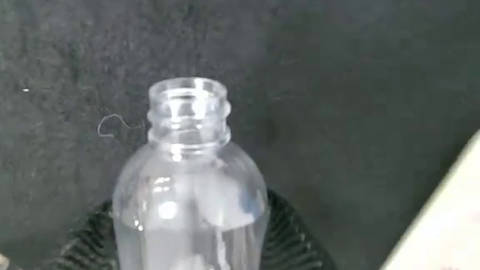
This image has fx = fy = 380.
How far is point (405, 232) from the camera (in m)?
0.163
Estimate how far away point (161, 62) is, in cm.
13.6
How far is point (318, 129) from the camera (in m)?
0.144
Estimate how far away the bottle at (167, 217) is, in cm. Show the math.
Physical size ≈ 4.6 cm
Endpoints: (113, 217), (267, 217)
Apparent size = 267 - 113 = 154 px
Distance = focal length · physical size / apparent size = 380 · 4.6 / 154 = 11.4 cm
